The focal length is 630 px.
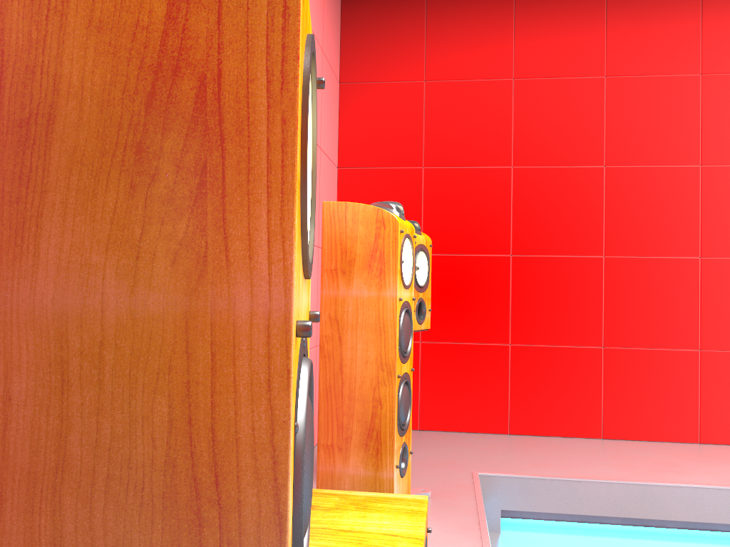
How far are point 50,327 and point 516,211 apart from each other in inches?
134

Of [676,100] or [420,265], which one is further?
[676,100]

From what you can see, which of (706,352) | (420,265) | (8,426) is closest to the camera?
(8,426)

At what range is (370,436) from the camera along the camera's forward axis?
176 centimetres

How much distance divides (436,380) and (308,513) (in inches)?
128

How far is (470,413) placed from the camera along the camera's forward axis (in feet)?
11.6

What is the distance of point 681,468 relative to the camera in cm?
290

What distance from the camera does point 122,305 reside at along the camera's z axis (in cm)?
33

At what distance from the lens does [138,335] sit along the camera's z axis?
325mm

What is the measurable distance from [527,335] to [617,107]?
4.43 ft

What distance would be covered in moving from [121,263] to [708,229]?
12.1 ft

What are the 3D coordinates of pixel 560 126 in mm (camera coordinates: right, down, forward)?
(1093, -822, 3529)

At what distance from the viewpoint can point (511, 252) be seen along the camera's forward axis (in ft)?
11.6

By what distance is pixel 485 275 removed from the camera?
140 inches

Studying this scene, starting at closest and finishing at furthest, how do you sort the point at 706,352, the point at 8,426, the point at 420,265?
the point at 8,426, the point at 420,265, the point at 706,352

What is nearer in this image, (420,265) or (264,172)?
(264,172)

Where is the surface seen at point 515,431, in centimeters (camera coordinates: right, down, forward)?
(84, 88, 351)

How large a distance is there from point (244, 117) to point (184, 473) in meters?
0.19

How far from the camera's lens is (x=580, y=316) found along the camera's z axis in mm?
3484

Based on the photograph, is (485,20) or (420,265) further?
(485,20)

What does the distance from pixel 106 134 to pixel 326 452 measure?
1.58 metres

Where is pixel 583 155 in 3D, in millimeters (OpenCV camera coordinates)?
(1213, -655, 3509)

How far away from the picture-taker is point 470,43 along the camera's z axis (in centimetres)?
361
